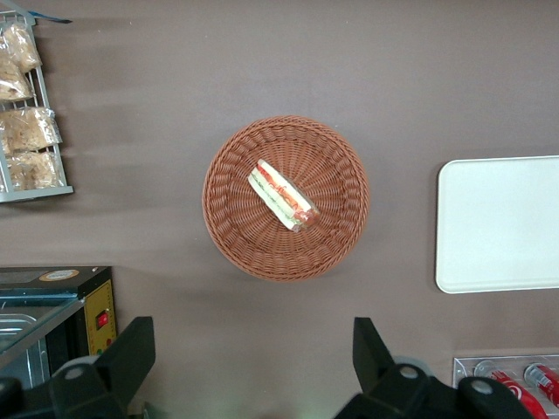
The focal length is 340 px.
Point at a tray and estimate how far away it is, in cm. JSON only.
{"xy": [498, 217], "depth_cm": 63.4}
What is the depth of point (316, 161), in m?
0.600
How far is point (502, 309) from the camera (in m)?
0.666
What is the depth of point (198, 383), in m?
0.675
